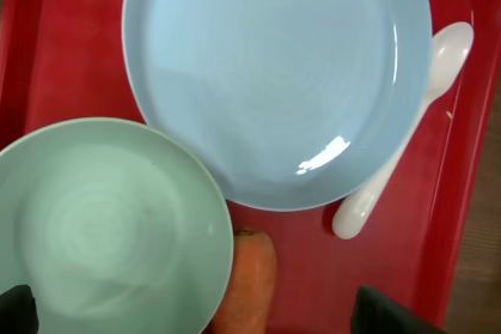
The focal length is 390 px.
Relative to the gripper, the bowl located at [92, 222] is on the left.
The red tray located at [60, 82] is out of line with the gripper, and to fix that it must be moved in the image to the right.
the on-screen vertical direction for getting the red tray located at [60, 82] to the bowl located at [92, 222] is down
